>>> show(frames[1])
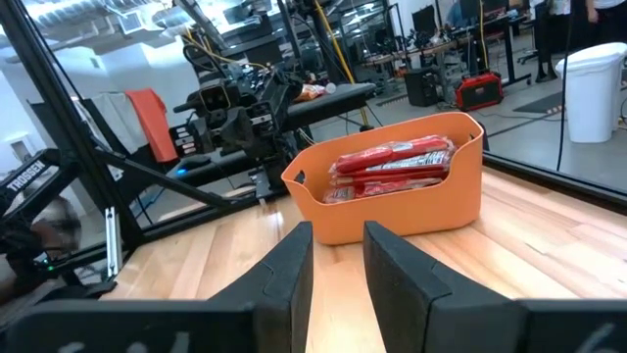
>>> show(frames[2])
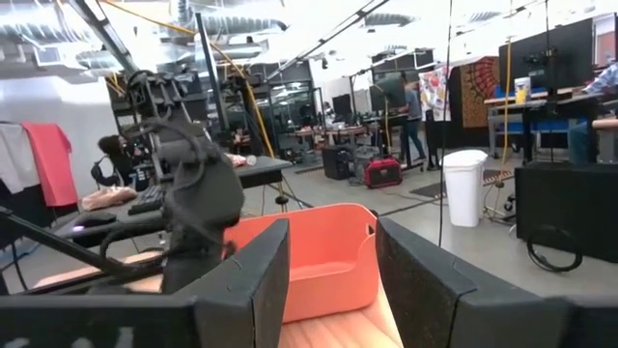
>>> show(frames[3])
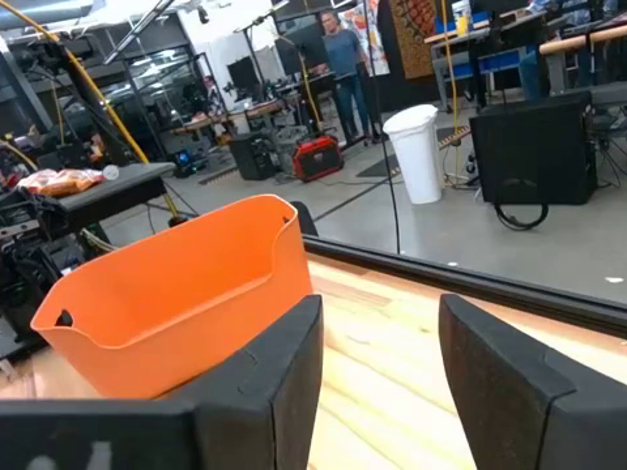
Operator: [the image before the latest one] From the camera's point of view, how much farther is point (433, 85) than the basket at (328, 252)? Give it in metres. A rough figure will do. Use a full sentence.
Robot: From the camera, point (433, 85) is more distant than the basket at (328, 252) by 4.0 m.
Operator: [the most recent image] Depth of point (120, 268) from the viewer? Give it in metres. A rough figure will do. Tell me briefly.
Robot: From the lens, point (120, 268) is about 0.6 m away.
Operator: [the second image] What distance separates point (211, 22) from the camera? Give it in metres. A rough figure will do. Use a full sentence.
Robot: From the look of it, point (211, 22) is 4.5 m from the camera.
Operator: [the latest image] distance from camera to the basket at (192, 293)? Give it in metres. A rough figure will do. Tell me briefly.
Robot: The basket at (192, 293) is at a depth of 0.6 m.
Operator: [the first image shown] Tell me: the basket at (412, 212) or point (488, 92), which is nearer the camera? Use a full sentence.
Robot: Between the basket at (412, 212) and point (488, 92), the lens is nearest to the basket at (412, 212).
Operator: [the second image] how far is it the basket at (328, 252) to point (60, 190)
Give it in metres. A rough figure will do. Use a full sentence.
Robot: The distance separating the basket at (328, 252) and point (60, 190) is roughly 4.1 m.
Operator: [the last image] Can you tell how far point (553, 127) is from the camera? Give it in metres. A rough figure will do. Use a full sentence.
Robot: Seen from the camera, point (553, 127) lies at a depth of 2.1 m.
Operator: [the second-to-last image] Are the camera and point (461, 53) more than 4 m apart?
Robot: yes
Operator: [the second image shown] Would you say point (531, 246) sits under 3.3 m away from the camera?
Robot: yes
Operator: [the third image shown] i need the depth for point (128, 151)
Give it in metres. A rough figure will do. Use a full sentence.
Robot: The estimated depth of point (128, 151) from the camera is 1.3 m.
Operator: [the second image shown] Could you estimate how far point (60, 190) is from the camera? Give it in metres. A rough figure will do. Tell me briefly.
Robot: In camera coordinates, point (60, 190) has a depth of 3.6 m.
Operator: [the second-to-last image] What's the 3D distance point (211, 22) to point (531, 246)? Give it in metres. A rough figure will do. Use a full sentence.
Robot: Measured in 3D, the distance from point (211, 22) to point (531, 246) is 4.6 m.
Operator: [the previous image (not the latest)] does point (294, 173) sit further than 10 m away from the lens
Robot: no
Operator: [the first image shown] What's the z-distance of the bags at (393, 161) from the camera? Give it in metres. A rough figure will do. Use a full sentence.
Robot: From the lens, the bags at (393, 161) are about 0.5 m away.
